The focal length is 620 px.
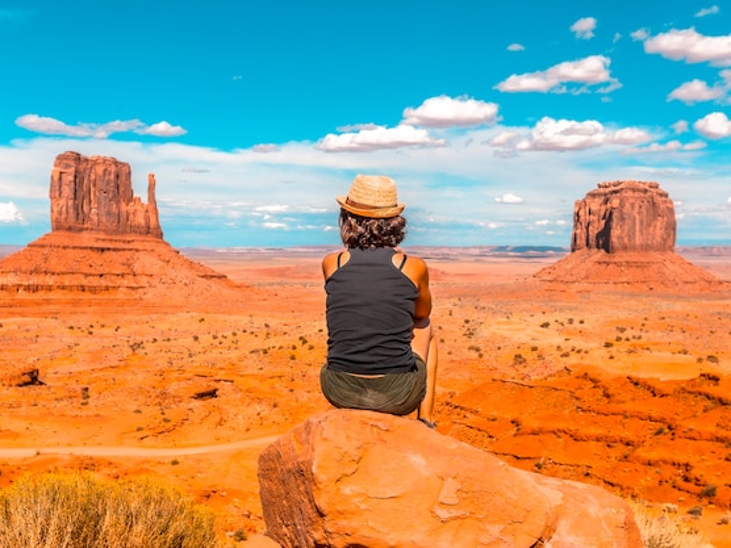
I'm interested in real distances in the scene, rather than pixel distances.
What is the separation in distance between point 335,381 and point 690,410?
53.8ft

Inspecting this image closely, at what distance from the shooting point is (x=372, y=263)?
4.57 metres

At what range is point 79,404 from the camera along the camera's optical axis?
2456 cm

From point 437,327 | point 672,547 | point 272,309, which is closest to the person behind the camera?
point 672,547

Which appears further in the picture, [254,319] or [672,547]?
[254,319]

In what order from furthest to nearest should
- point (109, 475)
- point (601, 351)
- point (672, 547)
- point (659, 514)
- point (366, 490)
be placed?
point (601, 351)
point (109, 475)
point (659, 514)
point (672, 547)
point (366, 490)

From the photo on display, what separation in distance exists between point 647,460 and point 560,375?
1375cm

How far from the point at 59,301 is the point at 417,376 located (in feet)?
234

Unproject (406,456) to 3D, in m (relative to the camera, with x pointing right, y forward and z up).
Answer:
(0.29, 4.33, -1.27)

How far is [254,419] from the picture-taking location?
23.9 metres

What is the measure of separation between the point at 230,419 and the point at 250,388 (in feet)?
10.5

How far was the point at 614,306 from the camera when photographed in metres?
71.5

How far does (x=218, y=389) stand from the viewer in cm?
2603

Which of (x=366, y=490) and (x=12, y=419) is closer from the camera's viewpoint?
(x=366, y=490)

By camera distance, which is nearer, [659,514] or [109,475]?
[659,514]

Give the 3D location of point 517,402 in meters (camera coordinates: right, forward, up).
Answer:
(5.15, 20.97, -4.37)

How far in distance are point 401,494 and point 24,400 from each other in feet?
82.3

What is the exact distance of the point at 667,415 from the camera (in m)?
17.4

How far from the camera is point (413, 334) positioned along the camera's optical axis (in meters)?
4.86

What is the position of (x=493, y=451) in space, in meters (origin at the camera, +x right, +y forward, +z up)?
(3.61, 17.41, -4.99)

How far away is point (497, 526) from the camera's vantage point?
4197 millimetres

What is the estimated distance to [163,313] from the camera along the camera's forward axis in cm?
6584

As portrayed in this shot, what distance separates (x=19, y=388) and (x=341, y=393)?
26535 millimetres
